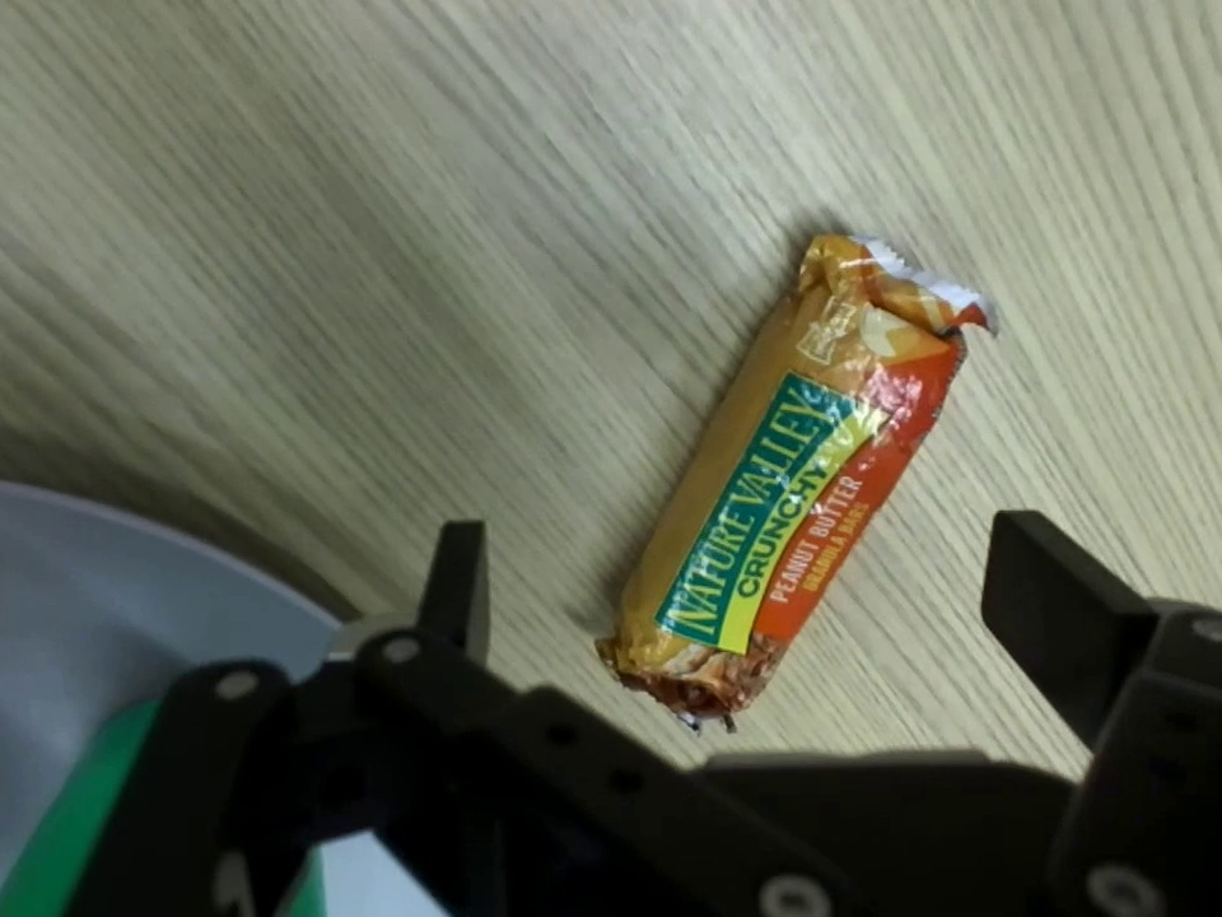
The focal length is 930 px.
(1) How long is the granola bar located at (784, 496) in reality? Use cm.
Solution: roughly 11.5 centimetres
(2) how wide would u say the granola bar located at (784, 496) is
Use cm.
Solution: roughly 4.4 centimetres
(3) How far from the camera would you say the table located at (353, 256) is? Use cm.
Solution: roughly 19.5 centimetres
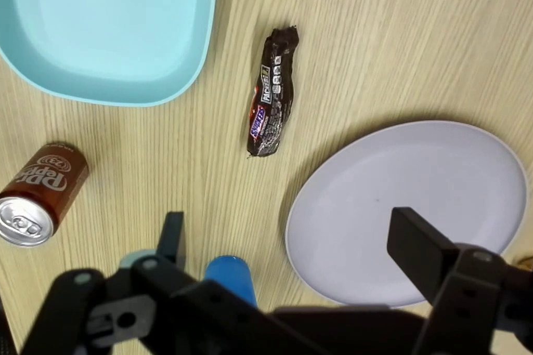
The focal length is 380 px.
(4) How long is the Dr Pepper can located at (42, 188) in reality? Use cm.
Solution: roughly 11.2 centimetres
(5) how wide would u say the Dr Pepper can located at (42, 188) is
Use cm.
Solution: roughly 5.6 centimetres
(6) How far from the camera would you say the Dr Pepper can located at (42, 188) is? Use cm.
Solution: roughly 33.1 centimetres
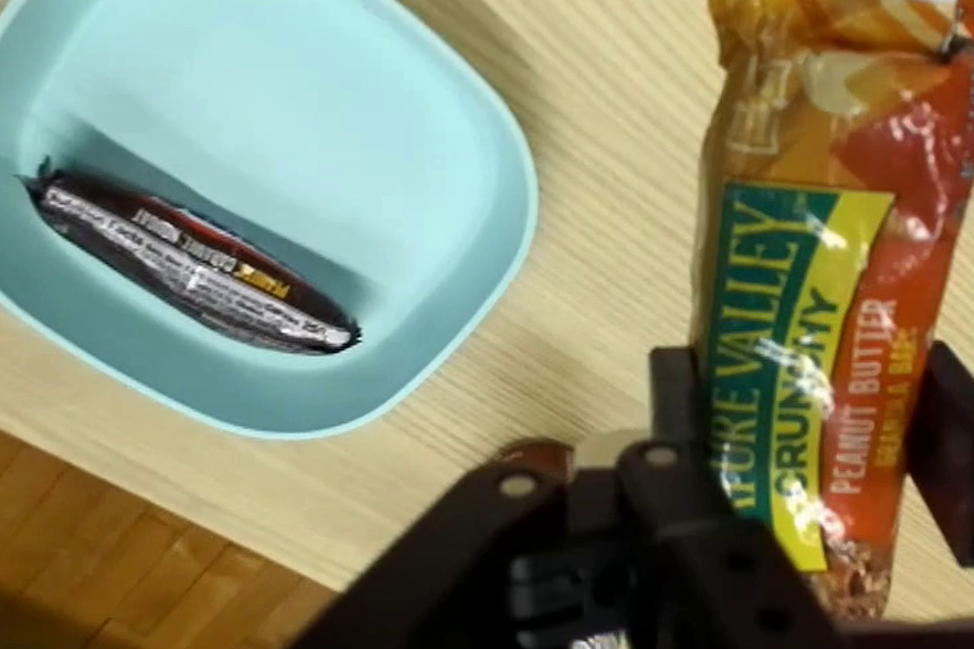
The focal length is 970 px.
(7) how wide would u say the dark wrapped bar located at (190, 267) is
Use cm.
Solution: roughly 3.3 centimetres
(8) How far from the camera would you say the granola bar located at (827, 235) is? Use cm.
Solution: roughly 13.7 centimetres
